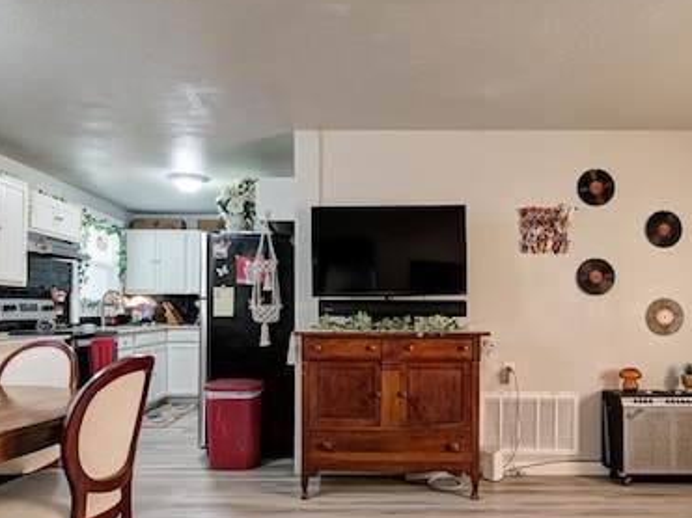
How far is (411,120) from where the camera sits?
3808 millimetres

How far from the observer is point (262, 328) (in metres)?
4.26

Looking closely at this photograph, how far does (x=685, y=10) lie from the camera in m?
2.41

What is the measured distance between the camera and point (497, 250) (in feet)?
13.1

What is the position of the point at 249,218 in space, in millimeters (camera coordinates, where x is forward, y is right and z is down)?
(4504, -783, -308)

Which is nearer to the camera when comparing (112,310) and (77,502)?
(77,502)

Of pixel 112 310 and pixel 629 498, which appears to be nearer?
pixel 629 498

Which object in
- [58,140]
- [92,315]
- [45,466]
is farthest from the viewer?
[92,315]

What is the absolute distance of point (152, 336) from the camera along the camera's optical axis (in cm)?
631

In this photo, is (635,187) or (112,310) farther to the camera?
(112,310)

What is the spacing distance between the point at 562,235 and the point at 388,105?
1576 millimetres

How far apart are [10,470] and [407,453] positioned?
2093mm

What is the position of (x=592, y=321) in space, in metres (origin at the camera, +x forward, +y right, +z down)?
(3.93, 1.78, 0.46)

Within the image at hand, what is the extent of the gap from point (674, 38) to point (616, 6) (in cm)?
48

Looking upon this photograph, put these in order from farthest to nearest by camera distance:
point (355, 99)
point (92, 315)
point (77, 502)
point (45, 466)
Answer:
point (92, 315) > point (355, 99) > point (45, 466) > point (77, 502)

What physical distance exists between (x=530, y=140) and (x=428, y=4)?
1930 mm

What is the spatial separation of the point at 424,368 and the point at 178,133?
242 cm

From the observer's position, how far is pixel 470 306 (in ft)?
13.0

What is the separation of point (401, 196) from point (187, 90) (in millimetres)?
1599

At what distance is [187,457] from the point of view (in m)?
4.20

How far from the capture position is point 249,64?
9.69 feet

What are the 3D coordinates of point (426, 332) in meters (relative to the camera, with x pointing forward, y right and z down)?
(3.37, 0.50, 0.47)

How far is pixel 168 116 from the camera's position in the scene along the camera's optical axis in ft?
12.2
